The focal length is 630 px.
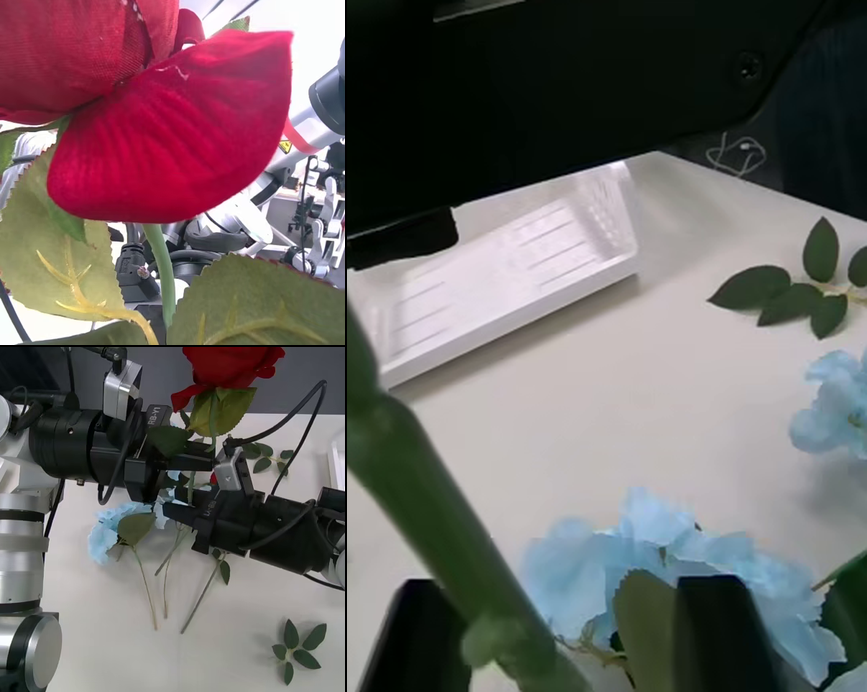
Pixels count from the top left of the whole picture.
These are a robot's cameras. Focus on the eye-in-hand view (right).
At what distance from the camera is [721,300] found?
1.895 ft

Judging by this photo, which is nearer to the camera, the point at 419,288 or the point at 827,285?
the point at 827,285

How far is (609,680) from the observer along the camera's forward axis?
0.370 meters

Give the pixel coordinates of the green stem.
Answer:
(376, 441)

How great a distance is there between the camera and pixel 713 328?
21.88 inches

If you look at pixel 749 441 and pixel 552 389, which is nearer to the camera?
pixel 749 441

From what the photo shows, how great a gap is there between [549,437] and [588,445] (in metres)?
0.039

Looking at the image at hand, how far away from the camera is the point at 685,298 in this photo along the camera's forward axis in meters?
0.598

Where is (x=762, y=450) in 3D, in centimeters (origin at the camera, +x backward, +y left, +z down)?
(-44.8, -10.6, 7.1)

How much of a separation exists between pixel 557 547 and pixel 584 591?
0.88 inches

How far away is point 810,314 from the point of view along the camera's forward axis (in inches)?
20.67

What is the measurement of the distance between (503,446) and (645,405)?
0.126 meters

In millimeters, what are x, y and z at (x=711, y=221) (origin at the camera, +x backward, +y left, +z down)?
(-681, -113, -136)

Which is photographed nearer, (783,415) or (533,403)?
(783,415)

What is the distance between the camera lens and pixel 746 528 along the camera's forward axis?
1.348 feet

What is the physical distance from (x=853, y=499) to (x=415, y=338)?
0.480 meters

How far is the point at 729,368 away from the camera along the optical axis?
0.517m

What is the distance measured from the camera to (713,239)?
654 mm
